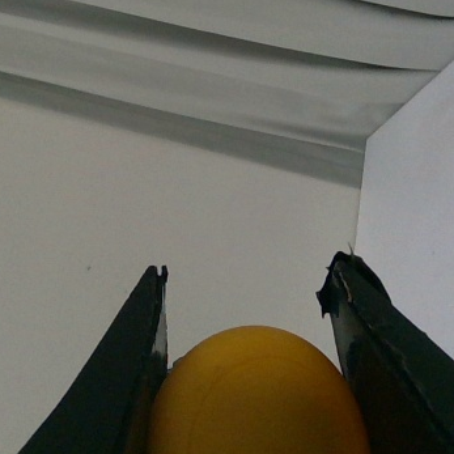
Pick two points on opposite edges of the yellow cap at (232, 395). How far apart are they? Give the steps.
Real size: about 3.1 cm
Edge pixels: (157, 395), (352, 395)
Size in the image = 352 - 157 = 195 px
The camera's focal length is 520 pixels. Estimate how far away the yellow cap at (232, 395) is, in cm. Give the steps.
Depth = focal length * real size / size in the image = 520 * 3.1 / 195 = 8.3 cm
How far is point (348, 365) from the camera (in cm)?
8.5
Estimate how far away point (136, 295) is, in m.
0.084
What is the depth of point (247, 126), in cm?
91.9
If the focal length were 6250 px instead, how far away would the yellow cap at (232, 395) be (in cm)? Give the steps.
Depth = focal length * real size / size in the image = 6250 * 3.1 / 195 = 99.4 cm
